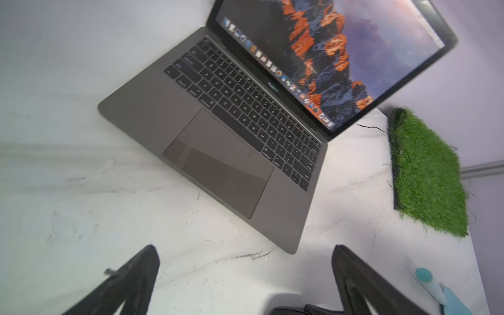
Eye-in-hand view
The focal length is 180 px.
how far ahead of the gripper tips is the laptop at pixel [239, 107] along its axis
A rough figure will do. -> 9in
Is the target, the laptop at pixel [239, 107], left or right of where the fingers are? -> left
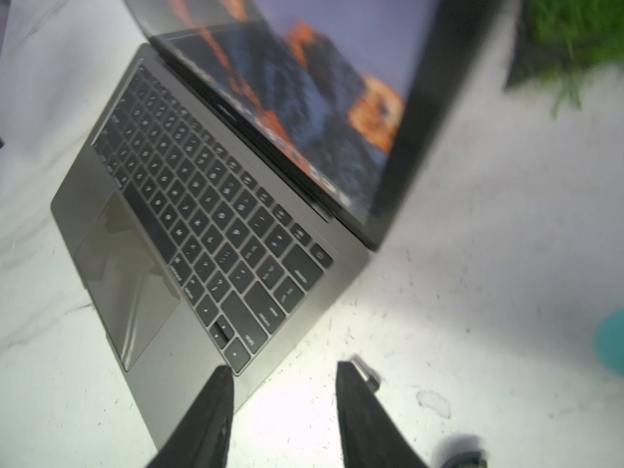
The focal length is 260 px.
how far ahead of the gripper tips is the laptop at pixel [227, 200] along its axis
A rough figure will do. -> 5in
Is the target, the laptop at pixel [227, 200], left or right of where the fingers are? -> left
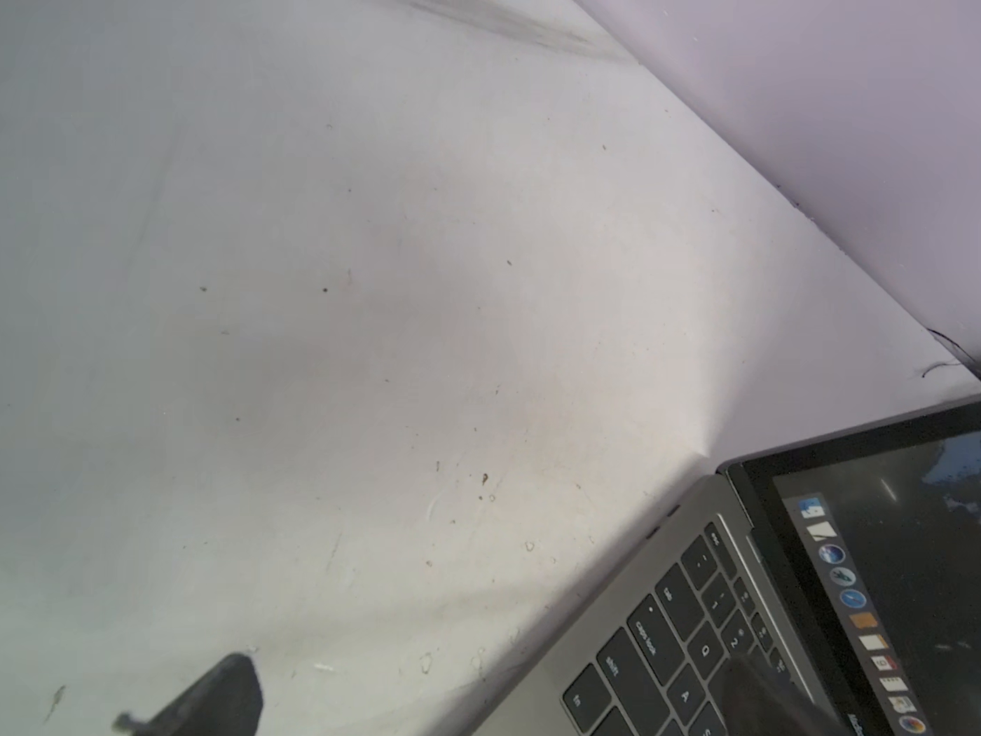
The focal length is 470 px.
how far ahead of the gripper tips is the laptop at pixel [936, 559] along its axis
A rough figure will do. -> 3in
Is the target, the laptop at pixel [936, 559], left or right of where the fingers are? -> right
